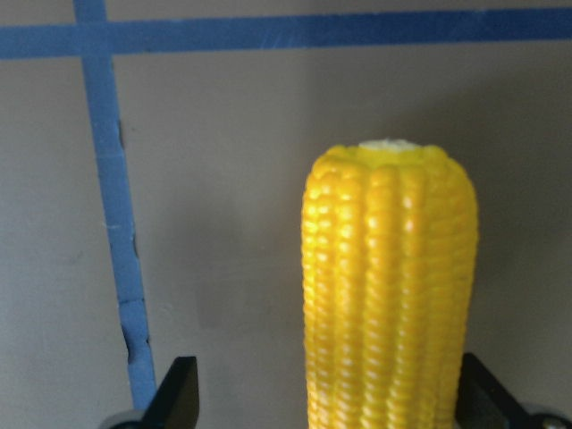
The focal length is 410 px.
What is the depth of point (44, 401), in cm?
16.7
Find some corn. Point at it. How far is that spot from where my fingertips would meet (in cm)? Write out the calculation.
Where the fingertips would meet: at (320, 364), depth ≈ 16.0 cm
Corn: at (390, 207), depth ≈ 9.8 cm
Ahead = object depth - fingertip depth = 9.8 - 16.0 = -6.2 cm
Right of the fingertips ≈ 1.2 cm
Down from the fingertips ≈ -6.0 cm
Straight-line distance = √(ahead² + right² + down²) = √((-6.2)² + 1.2² + (-6.0)²) = 8.7 cm
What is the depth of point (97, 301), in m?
0.156
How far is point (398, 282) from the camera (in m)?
0.101
